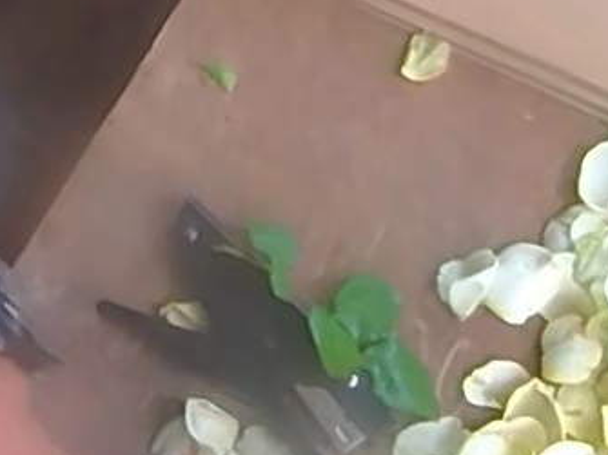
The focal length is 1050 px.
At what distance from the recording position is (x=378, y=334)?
0.525m

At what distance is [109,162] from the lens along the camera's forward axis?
567 millimetres

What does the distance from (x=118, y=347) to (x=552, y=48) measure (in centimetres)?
28.2

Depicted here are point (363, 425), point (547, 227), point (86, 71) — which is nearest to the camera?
point (363, 425)

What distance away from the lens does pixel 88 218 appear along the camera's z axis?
560mm

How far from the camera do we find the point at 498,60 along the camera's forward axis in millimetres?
585

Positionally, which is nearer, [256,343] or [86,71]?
[256,343]

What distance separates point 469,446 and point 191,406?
0.135 metres

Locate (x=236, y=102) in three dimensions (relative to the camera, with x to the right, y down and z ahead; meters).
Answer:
(-0.037, -0.068, 0.576)

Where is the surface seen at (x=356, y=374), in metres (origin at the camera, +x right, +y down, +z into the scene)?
(0.025, 0.070, 0.501)

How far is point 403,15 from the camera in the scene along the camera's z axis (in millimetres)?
591

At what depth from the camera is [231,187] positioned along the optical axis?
56.0cm

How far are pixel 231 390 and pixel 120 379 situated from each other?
0.189ft

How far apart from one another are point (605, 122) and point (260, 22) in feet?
0.656

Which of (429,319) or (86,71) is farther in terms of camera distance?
(86,71)

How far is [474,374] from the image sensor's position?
20.69 inches

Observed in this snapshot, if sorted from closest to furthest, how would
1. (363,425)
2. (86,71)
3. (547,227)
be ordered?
1. (363,425)
2. (547,227)
3. (86,71)

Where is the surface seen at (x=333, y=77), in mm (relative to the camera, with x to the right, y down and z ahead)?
(16, -84, 589)

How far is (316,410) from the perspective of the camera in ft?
1.654

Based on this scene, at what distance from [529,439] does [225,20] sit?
282mm

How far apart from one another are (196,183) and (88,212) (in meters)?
0.060

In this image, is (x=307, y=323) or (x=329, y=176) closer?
(x=307, y=323)

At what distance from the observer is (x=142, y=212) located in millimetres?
558
